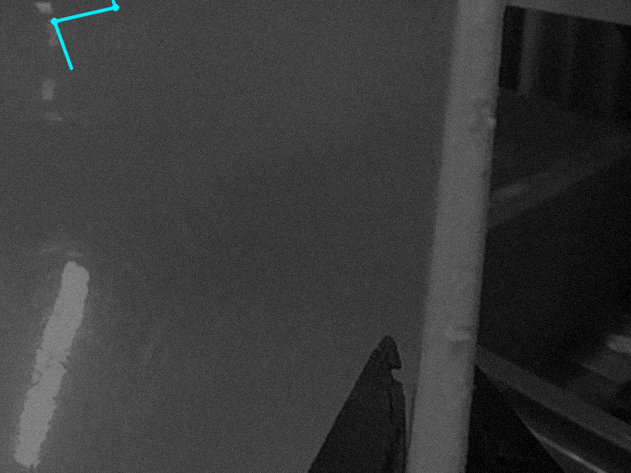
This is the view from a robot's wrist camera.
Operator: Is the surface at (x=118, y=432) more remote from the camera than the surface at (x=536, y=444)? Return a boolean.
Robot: True
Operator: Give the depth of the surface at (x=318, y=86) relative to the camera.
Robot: I'd say 0.19 m.
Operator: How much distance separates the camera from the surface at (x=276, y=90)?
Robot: It's about 0.19 m away.
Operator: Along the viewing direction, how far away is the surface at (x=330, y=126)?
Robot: 0.18 m from the camera.
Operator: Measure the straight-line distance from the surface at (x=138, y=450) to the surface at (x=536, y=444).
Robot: About 0.11 m, straight-line.
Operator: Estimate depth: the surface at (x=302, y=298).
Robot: The surface at (x=302, y=298) sits about 0.17 m away.
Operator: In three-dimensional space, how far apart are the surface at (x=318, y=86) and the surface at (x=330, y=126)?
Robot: That's roughly 0.01 m.
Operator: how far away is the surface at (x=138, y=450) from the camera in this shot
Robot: The surface at (x=138, y=450) sits about 0.17 m away.
